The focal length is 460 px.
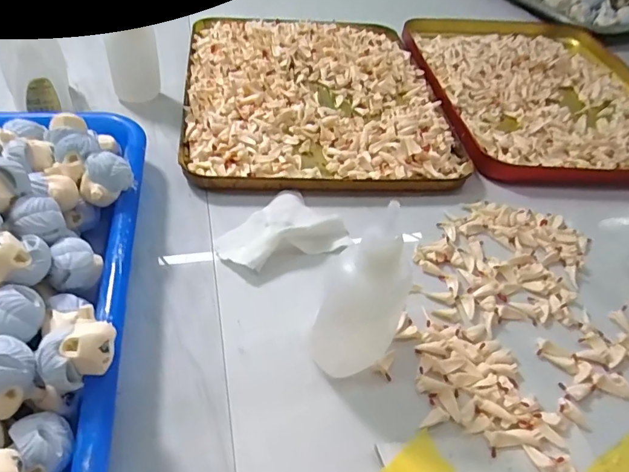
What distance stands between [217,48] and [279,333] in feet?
0.897

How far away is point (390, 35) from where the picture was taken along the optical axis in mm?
466

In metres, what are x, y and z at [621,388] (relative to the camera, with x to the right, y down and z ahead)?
(0.146, 0.073, 0.233)

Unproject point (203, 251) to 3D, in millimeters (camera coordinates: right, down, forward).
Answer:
(-64, 9, 261)

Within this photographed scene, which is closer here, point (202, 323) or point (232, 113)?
point (202, 323)

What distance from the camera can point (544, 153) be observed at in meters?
0.357

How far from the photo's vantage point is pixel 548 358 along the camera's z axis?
24.2 cm

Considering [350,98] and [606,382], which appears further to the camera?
[350,98]

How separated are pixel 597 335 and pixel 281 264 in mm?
169

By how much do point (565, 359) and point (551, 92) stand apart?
284mm

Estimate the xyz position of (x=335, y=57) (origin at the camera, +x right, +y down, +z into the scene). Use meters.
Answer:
(0.018, -0.161, 0.419)

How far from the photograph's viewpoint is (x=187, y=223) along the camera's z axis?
276 millimetres

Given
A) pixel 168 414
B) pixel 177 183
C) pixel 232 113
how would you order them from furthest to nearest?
pixel 232 113 → pixel 177 183 → pixel 168 414

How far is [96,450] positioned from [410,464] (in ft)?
0.403

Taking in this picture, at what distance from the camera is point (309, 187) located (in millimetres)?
299

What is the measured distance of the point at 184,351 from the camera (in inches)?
8.63

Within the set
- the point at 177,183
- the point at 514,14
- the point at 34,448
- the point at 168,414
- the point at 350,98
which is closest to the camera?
the point at 34,448

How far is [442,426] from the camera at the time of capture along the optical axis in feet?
0.684

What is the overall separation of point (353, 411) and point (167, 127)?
24.4cm

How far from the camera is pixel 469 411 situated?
21.5 cm

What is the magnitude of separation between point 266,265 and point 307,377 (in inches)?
2.64

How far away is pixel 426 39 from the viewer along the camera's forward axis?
1.595 feet

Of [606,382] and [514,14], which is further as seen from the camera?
[514,14]
